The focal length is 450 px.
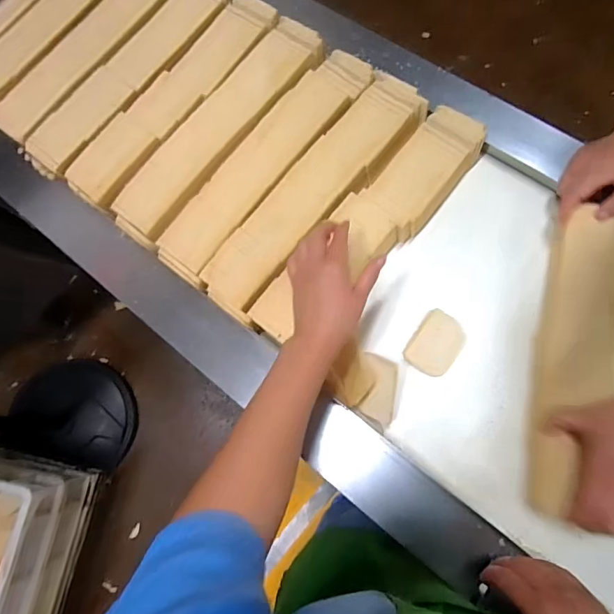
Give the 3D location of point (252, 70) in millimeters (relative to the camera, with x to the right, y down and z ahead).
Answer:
(-75, -340, 645)

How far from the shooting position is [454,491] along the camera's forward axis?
52.1 cm

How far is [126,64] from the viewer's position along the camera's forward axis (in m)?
0.684

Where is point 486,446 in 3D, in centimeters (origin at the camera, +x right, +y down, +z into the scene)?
(21.6, 16.6, 52.5)

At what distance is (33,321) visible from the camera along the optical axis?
1513 mm

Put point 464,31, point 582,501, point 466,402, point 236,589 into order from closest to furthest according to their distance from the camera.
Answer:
1. point 236,589
2. point 582,501
3. point 466,402
4. point 464,31

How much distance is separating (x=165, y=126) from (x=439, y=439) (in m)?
0.560

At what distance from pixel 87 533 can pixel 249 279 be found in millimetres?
1228

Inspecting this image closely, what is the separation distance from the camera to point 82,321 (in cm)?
159.1

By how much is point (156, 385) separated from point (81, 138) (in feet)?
3.434

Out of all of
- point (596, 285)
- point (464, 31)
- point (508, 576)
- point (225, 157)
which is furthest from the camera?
point (464, 31)

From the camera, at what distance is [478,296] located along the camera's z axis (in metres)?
0.580

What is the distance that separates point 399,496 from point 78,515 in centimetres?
119.1

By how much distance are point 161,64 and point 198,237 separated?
0.286 metres

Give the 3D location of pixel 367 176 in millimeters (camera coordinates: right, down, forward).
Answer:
(81, -170, 575)

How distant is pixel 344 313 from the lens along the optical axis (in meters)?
0.445

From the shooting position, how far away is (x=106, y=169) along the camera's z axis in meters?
0.648

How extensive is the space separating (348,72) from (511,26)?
4.844ft

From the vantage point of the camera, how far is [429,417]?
0.544 metres

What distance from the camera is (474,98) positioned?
2.077 ft

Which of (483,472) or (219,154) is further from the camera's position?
(219,154)

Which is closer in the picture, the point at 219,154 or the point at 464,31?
the point at 219,154

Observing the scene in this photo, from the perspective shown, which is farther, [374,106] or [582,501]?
[374,106]
